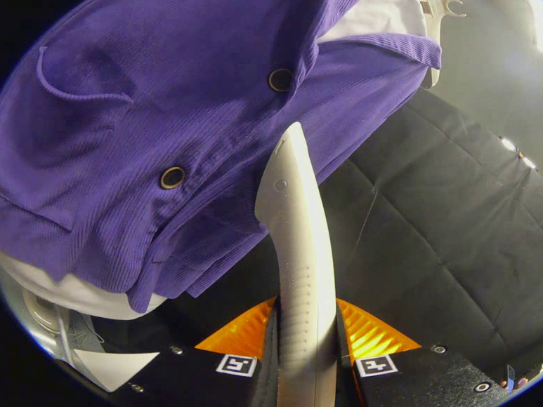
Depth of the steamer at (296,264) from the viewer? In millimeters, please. 112 mm
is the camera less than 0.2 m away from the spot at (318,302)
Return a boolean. True
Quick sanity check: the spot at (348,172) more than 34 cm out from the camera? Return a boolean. True
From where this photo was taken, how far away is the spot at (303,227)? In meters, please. 0.120 m
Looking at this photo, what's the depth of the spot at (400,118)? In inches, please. 28.7 in
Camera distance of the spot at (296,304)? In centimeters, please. 10.1 cm
